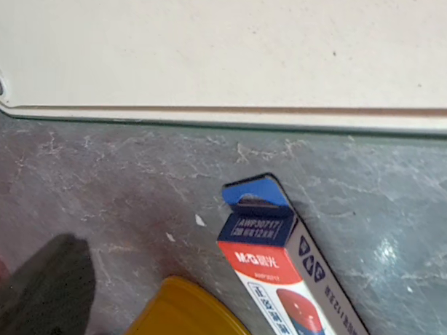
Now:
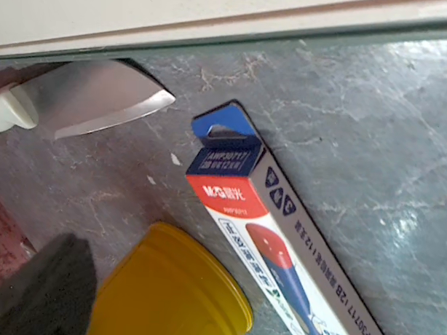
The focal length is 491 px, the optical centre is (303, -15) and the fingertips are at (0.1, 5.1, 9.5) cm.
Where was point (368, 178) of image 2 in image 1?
[399, 250]
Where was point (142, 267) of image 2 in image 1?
[157, 323]
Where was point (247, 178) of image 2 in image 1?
[282, 248]
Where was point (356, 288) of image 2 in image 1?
out of view
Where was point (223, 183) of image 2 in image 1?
[256, 251]
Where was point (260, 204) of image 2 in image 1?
[293, 273]
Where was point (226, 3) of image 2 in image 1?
[274, 96]
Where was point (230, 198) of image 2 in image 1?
[263, 265]
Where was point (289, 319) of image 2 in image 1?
out of view
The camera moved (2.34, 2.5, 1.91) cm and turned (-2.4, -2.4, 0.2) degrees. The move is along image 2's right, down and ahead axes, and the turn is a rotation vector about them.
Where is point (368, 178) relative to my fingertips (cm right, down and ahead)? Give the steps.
Same point in image 1: (399, 250)
Lens distortion: small
Corrected for the turn = (399, 250) rotated by (2.4, 2.4, -0.2) degrees = (419, 226)
Parallax in x = 419 - 368 = 51 px
Pixels from centre = 419 - 303 = 116 px
Depth = (focal length * move right - pixels from centre * move ahead) / parallax = (491 * 2.34 - 116 * 1.91) / 51 = (1148.94 - 221.56) / 51 = 927.38 / 51 = 18.2 cm
Right of the camera ~ 2.4 cm
Down from the camera ~ 6.7 cm
From the fingertips = (right, down, depth) - fingertips = (2.4, 6.7, 18.2) - (0.1, 5.1, 9.5) = (2.3, 1.6, 8.7) cm
Would the fingertips close on that exact spot? no
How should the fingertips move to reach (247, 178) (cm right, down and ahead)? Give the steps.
Same point in image 1: (282, 248)
Lens distortion: small
Corrected for the turn = (282, 248) rotated by (2.4, 2.4, -0.2) degrees = (304, 222)
Parallax in x = 304 - 247 = 57 px
Pixels from centre = 304 - 303 = 1 px
Depth = (focal length * move right - pixels from centre * move ahead) / parallax = (491 * 2.34 - 1 * 1.91) / 57 = (1148.94 - 1.91) / 57 = 1147.03 / 57 = 20.1 cm
Right of the camera ~ -2.3 cm
Down from the camera ~ 7.4 cm
From the fingertips = (right, down, depth) - fingertips = (-2.3, 7.4, 20.1) - (0.1, 5.1, 9.5) = (-2.4, 2.3, 10.6) cm
Would the fingertips close on that exact spot? no
